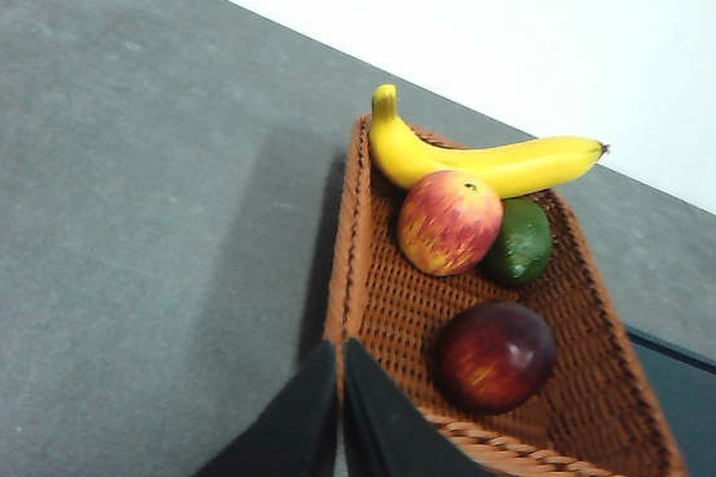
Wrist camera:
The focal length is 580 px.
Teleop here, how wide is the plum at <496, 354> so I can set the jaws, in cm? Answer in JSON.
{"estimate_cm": 7.1}
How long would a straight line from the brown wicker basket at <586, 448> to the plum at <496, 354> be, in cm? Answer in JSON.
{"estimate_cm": 8.4}
